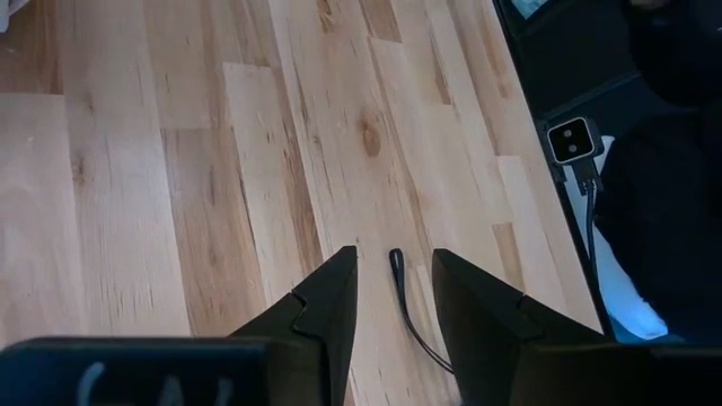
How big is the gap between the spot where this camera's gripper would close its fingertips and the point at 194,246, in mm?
148

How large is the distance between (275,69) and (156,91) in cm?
8.5

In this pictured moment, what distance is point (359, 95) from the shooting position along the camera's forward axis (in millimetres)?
307

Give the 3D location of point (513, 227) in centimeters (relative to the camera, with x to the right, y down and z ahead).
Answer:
(15.2, 2.1, 36.8)

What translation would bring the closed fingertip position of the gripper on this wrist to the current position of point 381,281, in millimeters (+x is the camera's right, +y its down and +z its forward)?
(3, 36, 161)

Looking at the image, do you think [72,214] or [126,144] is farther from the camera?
[126,144]

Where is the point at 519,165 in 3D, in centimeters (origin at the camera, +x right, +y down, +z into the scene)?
(17.3, -4.6, 40.3)

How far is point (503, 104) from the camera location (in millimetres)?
420

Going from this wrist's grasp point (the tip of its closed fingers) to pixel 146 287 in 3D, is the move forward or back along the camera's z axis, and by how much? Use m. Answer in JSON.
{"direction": "forward", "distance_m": 0.083}

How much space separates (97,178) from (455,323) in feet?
0.661

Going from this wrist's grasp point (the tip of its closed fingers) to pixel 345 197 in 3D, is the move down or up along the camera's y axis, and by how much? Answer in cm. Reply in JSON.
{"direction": "up", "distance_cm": 2.5}

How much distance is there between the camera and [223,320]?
20.8 cm

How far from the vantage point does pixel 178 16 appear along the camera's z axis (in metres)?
0.243

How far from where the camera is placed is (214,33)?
254 millimetres

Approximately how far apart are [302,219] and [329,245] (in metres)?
0.026

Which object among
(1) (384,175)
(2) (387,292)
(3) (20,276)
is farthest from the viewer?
(1) (384,175)

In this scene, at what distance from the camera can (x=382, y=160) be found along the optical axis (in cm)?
30.1

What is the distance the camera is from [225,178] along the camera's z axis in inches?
9.07

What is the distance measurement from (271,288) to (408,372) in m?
0.118

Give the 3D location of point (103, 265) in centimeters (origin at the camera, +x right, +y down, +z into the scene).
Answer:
(-13.3, 3.0, 18.5)

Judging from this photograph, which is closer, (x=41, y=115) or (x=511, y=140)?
(x=41, y=115)

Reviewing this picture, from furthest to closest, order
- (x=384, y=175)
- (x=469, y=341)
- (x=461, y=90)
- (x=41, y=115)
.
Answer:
(x=461, y=90) > (x=384, y=175) > (x=41, y=115) > (x=469, y=341)

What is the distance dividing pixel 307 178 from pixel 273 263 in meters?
0.065

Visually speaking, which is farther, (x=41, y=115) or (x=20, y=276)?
(x=41, y=115)

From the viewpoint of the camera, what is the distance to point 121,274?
0.618 feet

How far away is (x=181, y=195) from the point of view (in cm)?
21.4

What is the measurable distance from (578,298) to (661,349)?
0.421 meters
